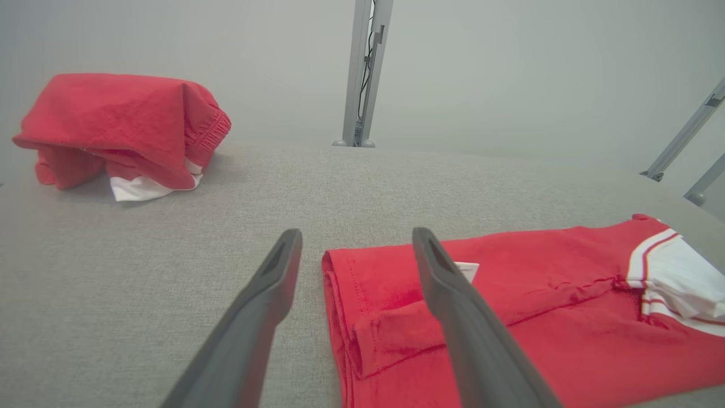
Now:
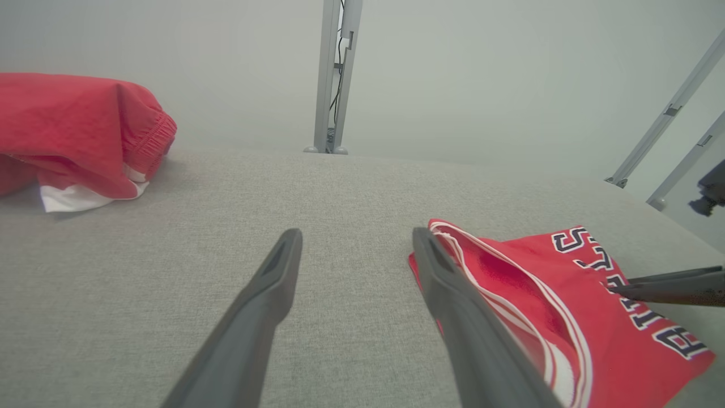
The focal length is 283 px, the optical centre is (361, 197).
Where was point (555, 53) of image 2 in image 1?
[590, 43]
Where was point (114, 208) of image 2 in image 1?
[175, 198]
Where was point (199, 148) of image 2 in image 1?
[242, 142]
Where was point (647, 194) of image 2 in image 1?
[685, 188]
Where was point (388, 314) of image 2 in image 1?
hidden
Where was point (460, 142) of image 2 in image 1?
[489, 135]
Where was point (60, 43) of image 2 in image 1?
[106, 43]
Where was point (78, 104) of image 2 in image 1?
[148, 102]
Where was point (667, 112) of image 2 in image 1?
[709, 103]
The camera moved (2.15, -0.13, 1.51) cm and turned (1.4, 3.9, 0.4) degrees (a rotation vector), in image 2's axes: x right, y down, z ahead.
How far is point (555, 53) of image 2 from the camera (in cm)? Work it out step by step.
Same point in image 1: (590, 43)
Lens distortion: too large to triangulate
Depth by eye ≈ 65.9 cm
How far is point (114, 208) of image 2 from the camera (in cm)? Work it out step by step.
Same point in image 1: (175, 198)
Lens distortion: too large to triangulate
Depth by eye ≈ 25.4 cm
